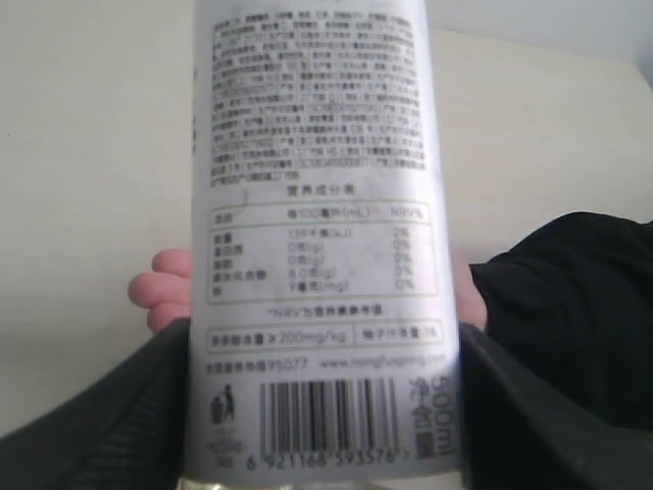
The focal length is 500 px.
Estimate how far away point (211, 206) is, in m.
0.11
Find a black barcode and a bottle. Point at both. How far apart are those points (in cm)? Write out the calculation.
Black barcode: at (334, 415), depth ≈ 9.6 cm
Bottle: at (324, 385), depth ≈ 9.8 cm
Offset across the image ≈ 0.6 cm
Depth offset = 9.8 - 9.6 = 0.2 cm
Total distance = √(offset across the image² + depth offset²) = √(0.6² + 0.2²) = 0.6 cm
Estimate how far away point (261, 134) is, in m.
0.11
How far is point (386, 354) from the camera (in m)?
0.10
